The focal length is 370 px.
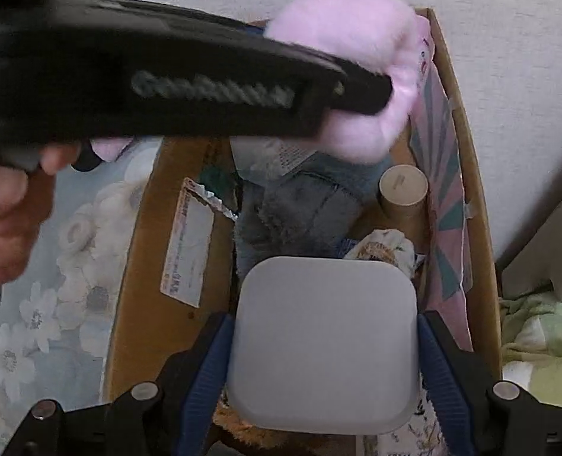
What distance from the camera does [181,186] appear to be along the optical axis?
0.660 feet

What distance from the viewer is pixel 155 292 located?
171mm

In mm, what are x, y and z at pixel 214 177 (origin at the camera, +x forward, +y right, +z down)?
(230, -43, -32)

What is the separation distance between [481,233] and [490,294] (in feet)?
0.09

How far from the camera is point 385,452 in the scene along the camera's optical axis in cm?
13.2

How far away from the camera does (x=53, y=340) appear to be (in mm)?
270

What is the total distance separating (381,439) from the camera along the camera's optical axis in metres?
0.13

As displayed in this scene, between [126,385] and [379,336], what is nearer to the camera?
[379,336]

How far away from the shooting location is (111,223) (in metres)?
0.31

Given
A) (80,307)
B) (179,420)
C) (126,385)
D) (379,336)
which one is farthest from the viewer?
(80,307)

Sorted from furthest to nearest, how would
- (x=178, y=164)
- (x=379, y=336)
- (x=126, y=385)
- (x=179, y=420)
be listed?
(x=178, y=164) > (x=126, y=385) > (x=379, y=336) > (x=179, y=420)

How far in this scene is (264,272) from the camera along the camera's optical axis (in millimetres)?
117

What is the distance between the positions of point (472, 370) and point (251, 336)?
63 millimetres

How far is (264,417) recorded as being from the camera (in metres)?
0.09

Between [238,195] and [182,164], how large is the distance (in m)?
0.05

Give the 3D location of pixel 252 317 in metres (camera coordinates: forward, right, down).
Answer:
(0.110, -0.009, 0.027)

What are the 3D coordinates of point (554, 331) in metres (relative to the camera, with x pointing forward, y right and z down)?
(0.357, 0.344, 0.138)

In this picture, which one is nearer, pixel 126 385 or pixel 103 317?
pixel 126 385

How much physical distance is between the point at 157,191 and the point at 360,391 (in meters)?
0.14

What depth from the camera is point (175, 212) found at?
7.61 inches

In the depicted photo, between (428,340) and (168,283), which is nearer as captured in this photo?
(428,340)

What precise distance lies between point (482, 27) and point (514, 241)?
0.40m

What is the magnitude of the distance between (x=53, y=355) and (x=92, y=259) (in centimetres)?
9.6
